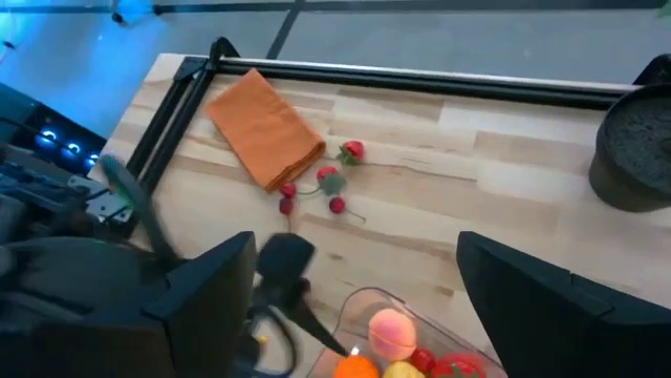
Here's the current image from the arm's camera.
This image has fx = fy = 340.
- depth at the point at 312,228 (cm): 49.1
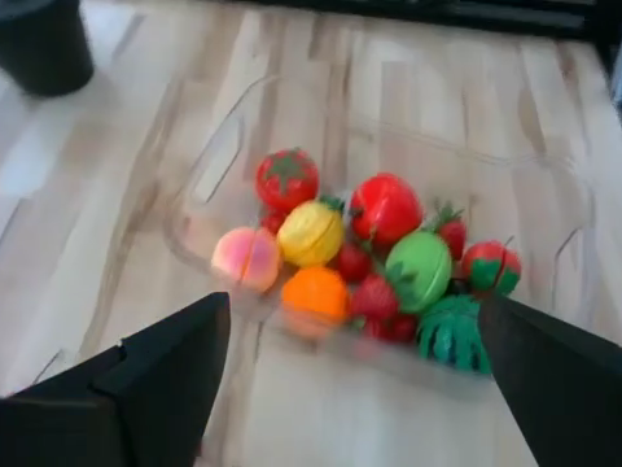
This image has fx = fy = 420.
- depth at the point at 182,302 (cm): 33.7
